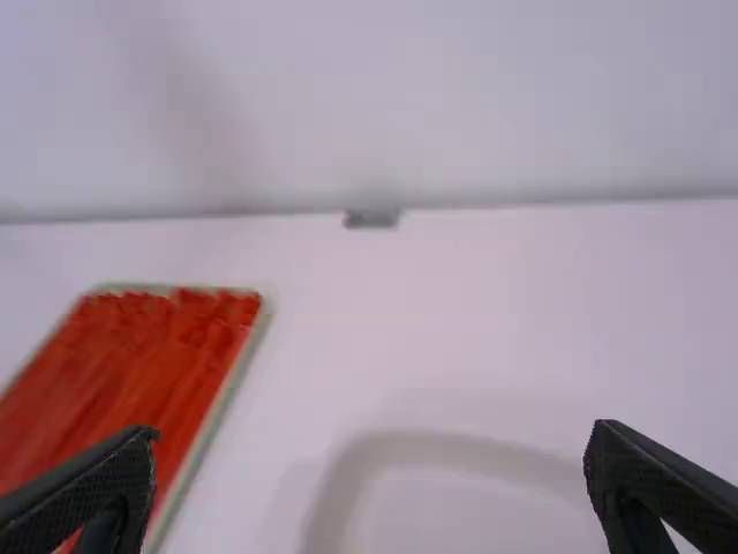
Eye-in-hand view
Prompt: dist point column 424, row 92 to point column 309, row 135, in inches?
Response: roughly 5.5 in

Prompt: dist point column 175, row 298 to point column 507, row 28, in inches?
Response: roughly 16.3 in

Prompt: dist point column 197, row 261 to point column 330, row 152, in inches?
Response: roughly 8.1 in

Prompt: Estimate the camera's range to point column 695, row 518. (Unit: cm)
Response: The camera is 6.4 cm from point column 695, row 518.

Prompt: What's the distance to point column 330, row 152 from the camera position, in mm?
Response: Roughly 510 mm from the viewpoint.

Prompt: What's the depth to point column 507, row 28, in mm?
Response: 374 mm from the camera.

